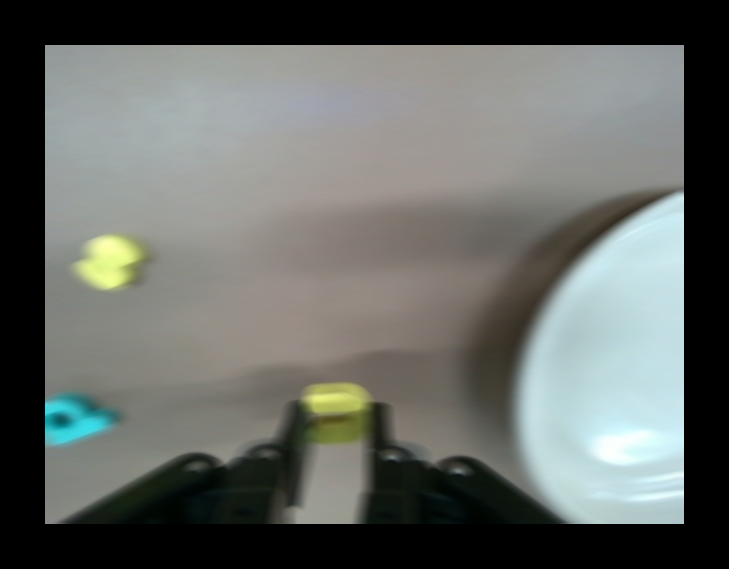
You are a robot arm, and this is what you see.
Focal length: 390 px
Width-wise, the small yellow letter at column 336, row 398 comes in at 0.023 m.
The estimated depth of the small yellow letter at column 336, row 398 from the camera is 0.148 m.
